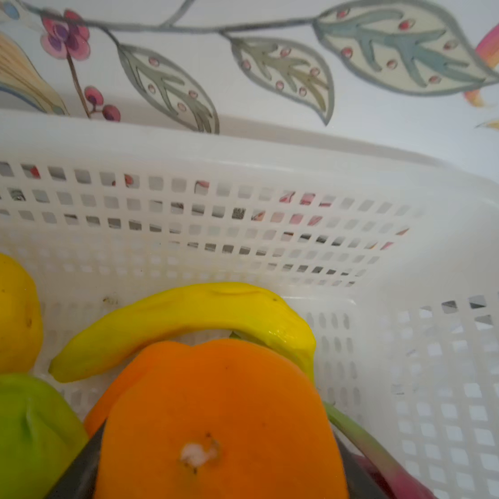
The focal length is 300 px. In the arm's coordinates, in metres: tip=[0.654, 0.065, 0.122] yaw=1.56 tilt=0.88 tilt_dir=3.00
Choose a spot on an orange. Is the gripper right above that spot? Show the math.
Orange: pixel (217, 438)
Spot straight below the gripper: (214, 432)
Error right in the picture ≈ -0.005 m
Error up in the picture ≈ 0.002 m
Picture right, in the arm's axes = (cos(yaw), sin(yaw)) = (cos(1.56), sin(1.56)) = (0.011, 1.000)
Picture up, in the arm's axes = (-sin(yaw), cos(yaw)) = (-1.000, 0.011)
Move = error right · picture right + error up · picture up = -0.005 · (0.011, 1.000) + 0.002 · (-1.000, 0.011) = (-0.002, -0.005) m
New position = tip + move = (0.654, 0.065) + (-0.002, -0.005) = (0.652, 0.060) m
Length of the move = √((-0.002)² + (-0.005)²) = 0.005 m
Lined up (within 0.02 m)? 0.005 < 0.02, so yes
